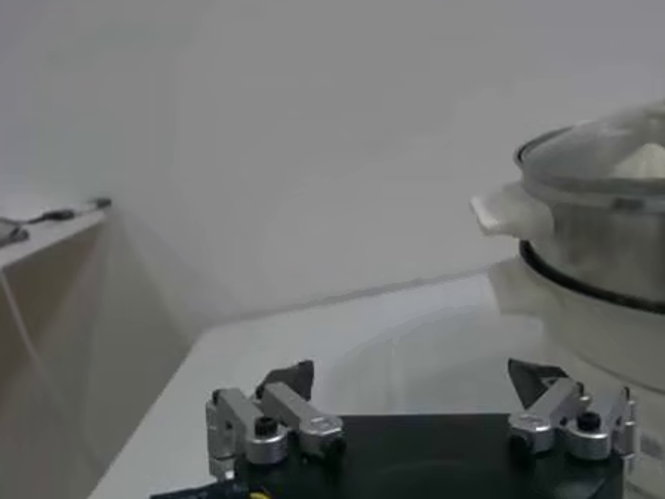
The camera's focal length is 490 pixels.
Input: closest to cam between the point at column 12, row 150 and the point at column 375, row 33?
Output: The point at column 375, row 33 is nearer.
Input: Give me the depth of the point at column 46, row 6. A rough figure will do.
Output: It's about 0.67 m away.
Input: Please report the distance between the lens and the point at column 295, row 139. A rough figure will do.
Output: It's roughly 0.69 m from the lens.
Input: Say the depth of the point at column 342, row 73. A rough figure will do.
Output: About 0.66 m.
